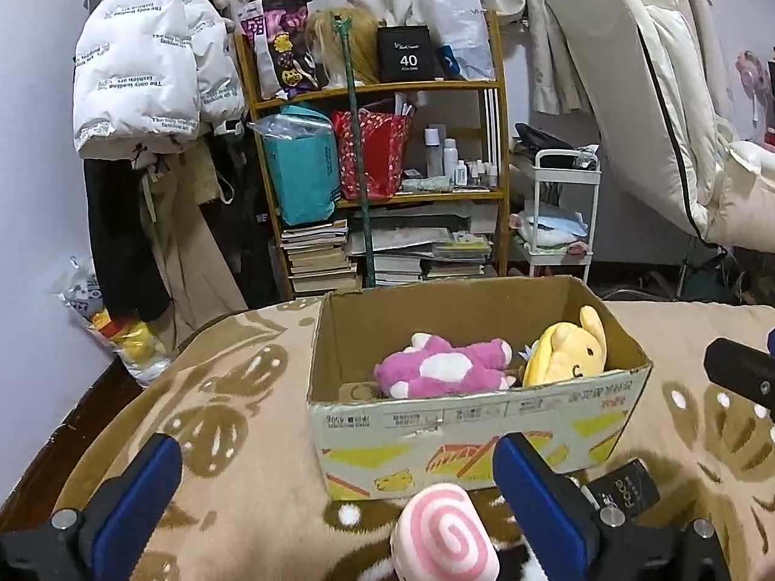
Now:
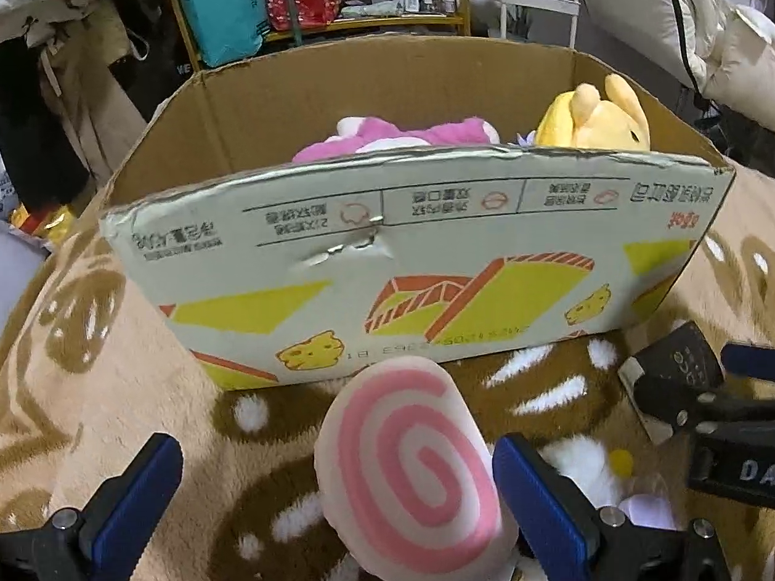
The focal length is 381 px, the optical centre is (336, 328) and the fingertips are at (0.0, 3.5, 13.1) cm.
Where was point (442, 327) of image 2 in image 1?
[465, 470]
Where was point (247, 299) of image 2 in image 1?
[369, 451]
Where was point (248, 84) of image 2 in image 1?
[358, 308]
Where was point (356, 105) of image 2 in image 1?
[425, 325]
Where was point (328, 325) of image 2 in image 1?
[407, 466]
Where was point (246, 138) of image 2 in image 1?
[353, 340]
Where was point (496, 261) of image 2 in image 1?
[494, 437]
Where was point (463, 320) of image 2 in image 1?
[477, 467]
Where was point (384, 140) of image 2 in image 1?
[441, 355]
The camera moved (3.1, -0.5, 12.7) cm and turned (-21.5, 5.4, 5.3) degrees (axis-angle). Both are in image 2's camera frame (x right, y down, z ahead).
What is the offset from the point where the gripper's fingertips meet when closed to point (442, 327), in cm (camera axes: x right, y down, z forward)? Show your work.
In image 1: (465, 470)
Lens distortion: too large to triangulate
Depth by eye ≈ 14.4 cm
Right of the camera = (x - centre x) × depth / focal length = (442 - 336) × 14.4 / 381 = 4.0 cm
Down from the camera = (y - centre y) × depth / focal length = (327 - 328) × 14.4 / 381 = 0.0 cm
Offset = (right, down, depth) - fingertips = (4.0, 0.0, 14.4) - (0.0, 3.5, 13.1) = (4.0, -3.5, 1.3) cm
Would the fingertips close on that exact spot? no
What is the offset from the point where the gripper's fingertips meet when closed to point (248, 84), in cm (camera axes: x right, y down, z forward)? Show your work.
In image 1: (358, 308)
Lens distortion: too large to triangulate
Depth by eye ≈ 17.7 cm
Right of the camera ≈ -4.9 cm
Down from the camera ≈ -13.6 cm
Offset = (right, down, depth) - fingertips = (-4.9, -13.6, 17.7) - (0.0, 3.5, 13.1) = (-4.9, -17.1, 4.6) cm
Would the fingertips close on that exact spot? no
